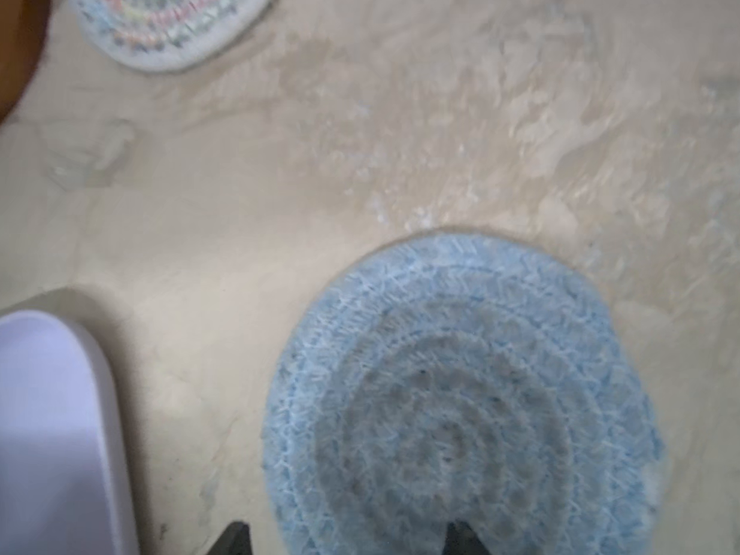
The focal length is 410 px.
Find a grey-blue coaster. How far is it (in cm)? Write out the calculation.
Location: (457, 439)
Edges: (273, 510), (647, 394)
Apparent size = √((647 − 273)² + (510 − 394)²) = 392 px
Actual size ≈ 10.5 cm
Distance from the camera = focal length × actual size / apparent size = 410 × 10.5 / 392 = 11.0 cm
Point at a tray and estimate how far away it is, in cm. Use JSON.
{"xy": [27, 389], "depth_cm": 15.6}
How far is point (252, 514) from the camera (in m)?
0.130
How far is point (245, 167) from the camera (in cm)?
14.0
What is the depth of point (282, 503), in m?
0.122
